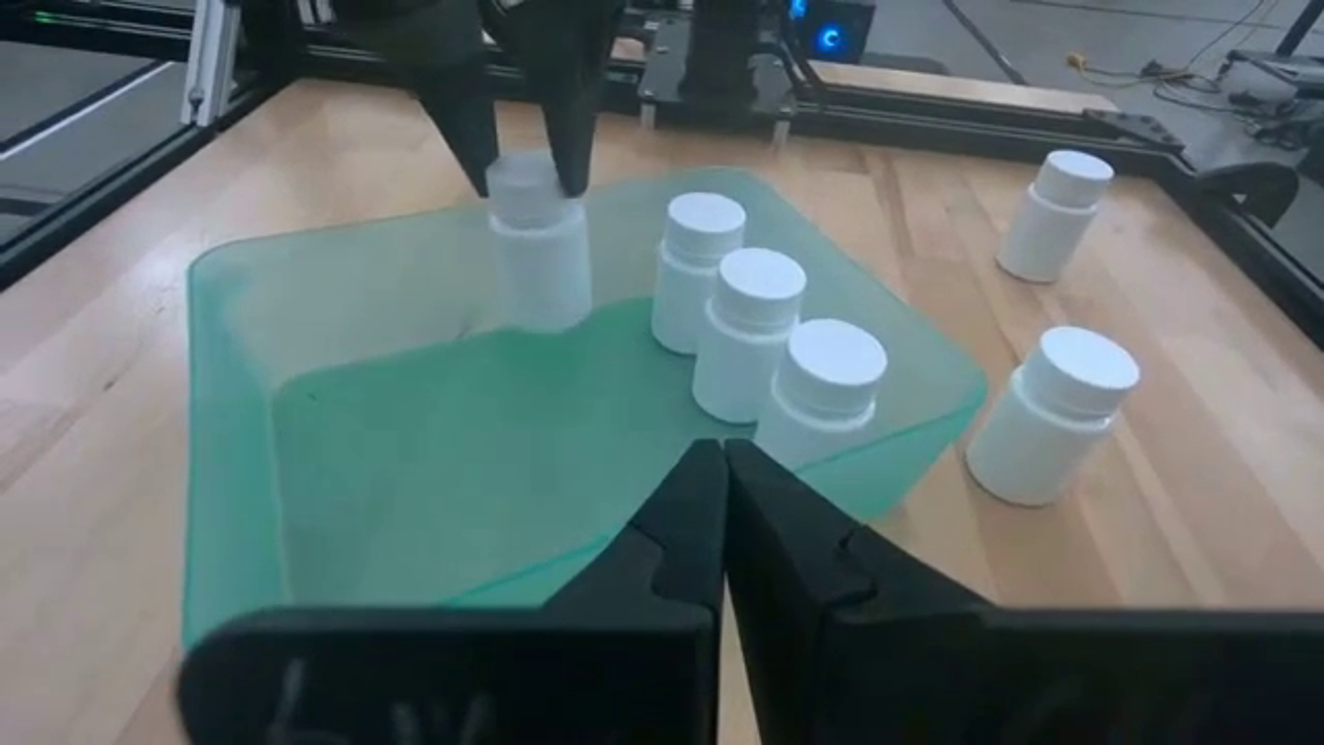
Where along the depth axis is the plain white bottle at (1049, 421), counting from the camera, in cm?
It's 25.8 cm away.
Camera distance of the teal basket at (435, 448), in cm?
Estimated at 28.3 cm.
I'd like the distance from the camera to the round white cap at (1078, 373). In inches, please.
Roughly 9.8 in.
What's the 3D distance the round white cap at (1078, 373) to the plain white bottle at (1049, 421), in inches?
They're about 0.8 in apart.
